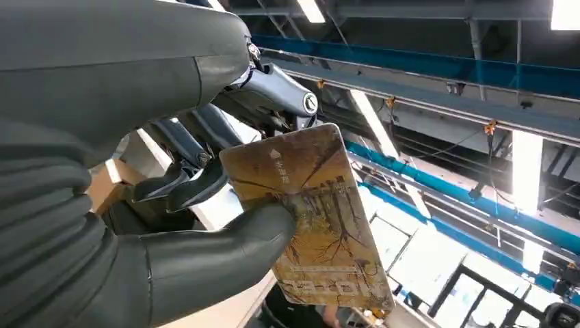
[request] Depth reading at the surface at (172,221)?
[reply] Estimated at 76.7 cm.
